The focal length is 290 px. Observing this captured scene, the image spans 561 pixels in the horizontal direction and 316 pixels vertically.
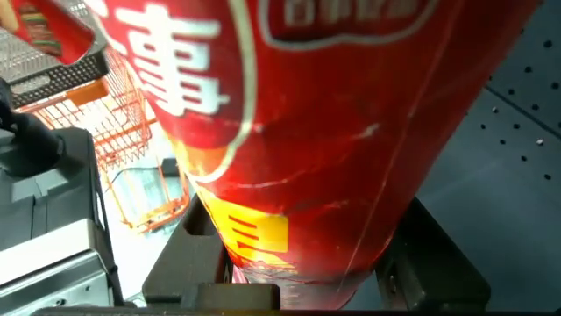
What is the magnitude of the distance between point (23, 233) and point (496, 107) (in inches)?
24.33

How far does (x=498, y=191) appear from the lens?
0.301 m

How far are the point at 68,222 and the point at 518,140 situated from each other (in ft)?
1.876

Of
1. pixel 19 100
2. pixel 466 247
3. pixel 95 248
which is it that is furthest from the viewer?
pixel 19 100

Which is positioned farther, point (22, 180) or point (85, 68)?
point (85, 68)

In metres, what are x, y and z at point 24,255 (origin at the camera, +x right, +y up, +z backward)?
(-0.343, -0.132, -0.383)

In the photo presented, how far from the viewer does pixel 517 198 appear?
295mm

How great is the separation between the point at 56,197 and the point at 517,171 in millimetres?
615

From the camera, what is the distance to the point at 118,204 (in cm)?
126.7

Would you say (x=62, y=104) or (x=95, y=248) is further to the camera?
(x=62, y=104)

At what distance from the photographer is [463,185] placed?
308 millimetres

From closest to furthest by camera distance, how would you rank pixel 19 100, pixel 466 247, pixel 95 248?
pixel 466 247
pixel 95 248
pixel 19 100

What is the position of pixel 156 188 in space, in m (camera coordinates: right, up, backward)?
(-0.588, -0.146, -1.366)

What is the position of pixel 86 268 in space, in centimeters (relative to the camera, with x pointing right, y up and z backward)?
(-26.4, -15.1, -38.8)

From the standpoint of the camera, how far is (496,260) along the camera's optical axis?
261 mm

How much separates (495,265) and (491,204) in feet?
0.214

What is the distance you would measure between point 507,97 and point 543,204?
0.115 metres

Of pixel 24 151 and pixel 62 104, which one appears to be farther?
pixel 62 104

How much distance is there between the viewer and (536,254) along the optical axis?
26.2cm

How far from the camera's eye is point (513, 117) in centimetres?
28.0

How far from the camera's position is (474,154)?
32.3cm

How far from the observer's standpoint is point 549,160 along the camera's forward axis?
0.872 feet

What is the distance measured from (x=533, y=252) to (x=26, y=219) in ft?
2.057
